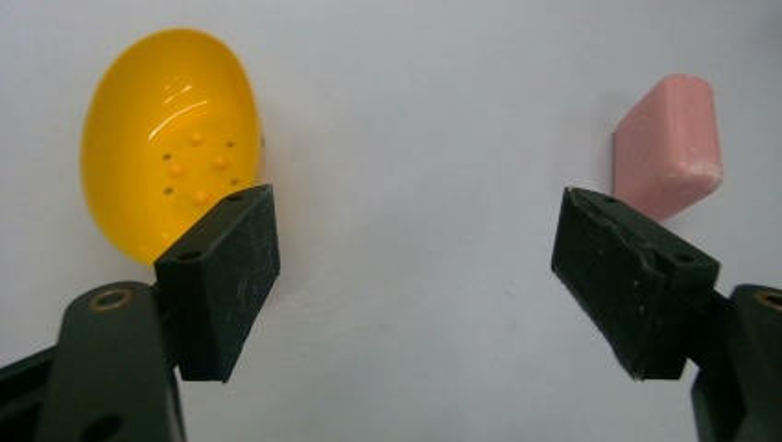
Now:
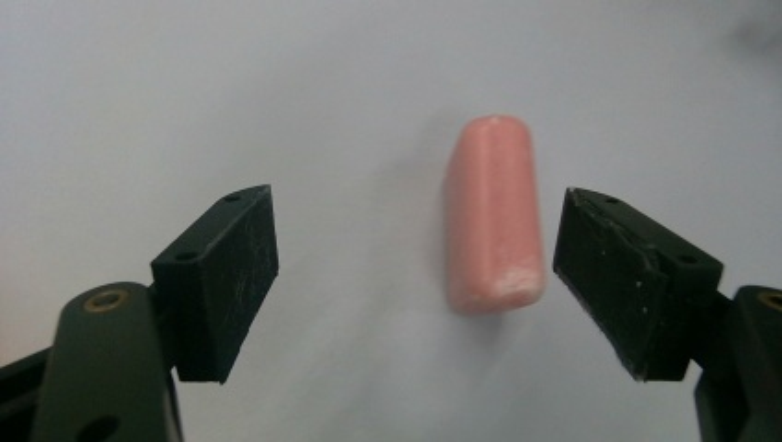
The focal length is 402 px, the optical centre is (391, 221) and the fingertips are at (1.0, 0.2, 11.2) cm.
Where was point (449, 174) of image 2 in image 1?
[622, 126]
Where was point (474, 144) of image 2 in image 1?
[669, 90]
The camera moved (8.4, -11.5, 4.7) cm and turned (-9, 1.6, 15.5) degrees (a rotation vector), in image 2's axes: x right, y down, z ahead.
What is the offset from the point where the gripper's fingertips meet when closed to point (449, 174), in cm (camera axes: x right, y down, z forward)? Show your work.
Match in image 1: (622, 126)
Lens distortion: small
Without the rotation = (622, 126) rotated by (9, -1.6, -15.5) degrees = (578, -2)
Shift in y = -2 − 174 = -176 px
Pixels from centre = -2 − 221 = -223 px
Depth = (focal length × move down − pixels from centre × move ahead) / shift = (402 × (-11.5) − (-223) × 4.7) / (-176) = (-4623 − (-1048.1)) / (-176) = -3574.9 / (-176) = 20.3 cm
Right of the camera = (x − centre x) × depth / focal length = (449 − 391) × 20.3 / 402 = 2.9 cm
Down from the camera = (y − centre y) × depth / focal length = (174 − 221) × 20.3 / 402 = -2.4 cm
Offset = (right, down, depth) − fingertips = (2.9, -2.4, 20.3) − (1.0, 0.2, 11.2) = (1.9, -2.6, 9.1) cm
Between the fingers? no
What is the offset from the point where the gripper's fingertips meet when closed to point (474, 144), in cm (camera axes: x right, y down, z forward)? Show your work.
Match in image 1: (669, 90)
Lens distortion: small
Without the rotation = (669, 90) rotated by (9, -1.6, -15.5) degrees = (618, -55)
Shift in y = -55 − 144 = -199 px
Pixels from centre = -55 − 221 = -276 px
Depth = (focal length × move down − pixels from centre × move ahead) / shift = (402 × (-11.5) − (-276) × 4.7) / (-199) = (-4623 − (-1297.2)) / (-199) = -3325.8 / (-199) = 16.7 cm
Right of the camera = (x − centre x) × depth / focal length = (474 − 391) × 16.7 / 402 = 3.4 cm
Down from the camera = (y − centre y) × depth / focal length = (144 − 221) × 16.7 / 402 = -3.2 cm
Offset = (right, down, depth) − fingertips = (3.4, -3.2, 16.7) − (1.0, 0.2, 11.2) = (2.4, -3.4, 5.5) cm
Between the fingers? no
